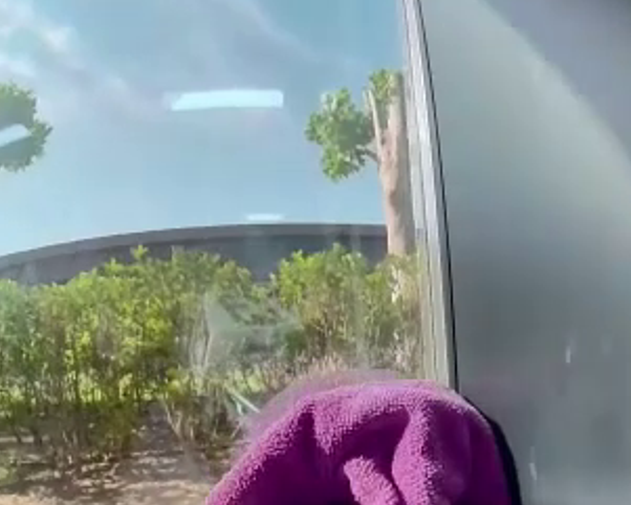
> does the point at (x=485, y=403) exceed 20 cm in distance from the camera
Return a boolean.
false
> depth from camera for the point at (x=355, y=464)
The camera sees the point at (x=355, y=464) at a depth of 8.9 cm.
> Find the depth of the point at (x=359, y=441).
The camera sees the point at (x=359, y=441) at a depth of 9.3 cm.
